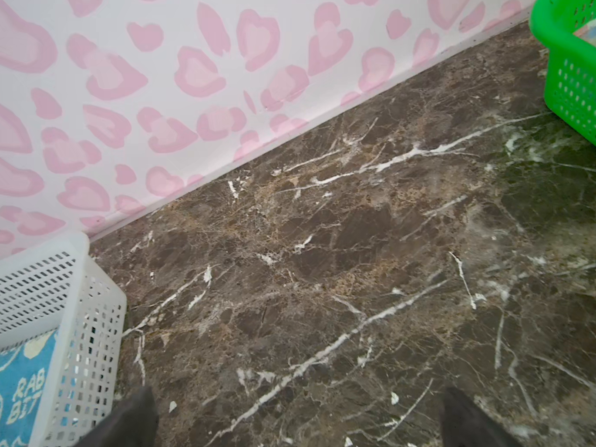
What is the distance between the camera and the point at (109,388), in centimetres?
32.3cm
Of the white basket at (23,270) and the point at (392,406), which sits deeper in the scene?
The white basket at (23,270)
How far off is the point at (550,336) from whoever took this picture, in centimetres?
23.4cm
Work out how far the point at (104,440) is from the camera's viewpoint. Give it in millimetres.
69mm
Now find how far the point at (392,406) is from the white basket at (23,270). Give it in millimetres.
452mm
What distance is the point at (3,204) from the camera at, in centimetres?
44.9cm
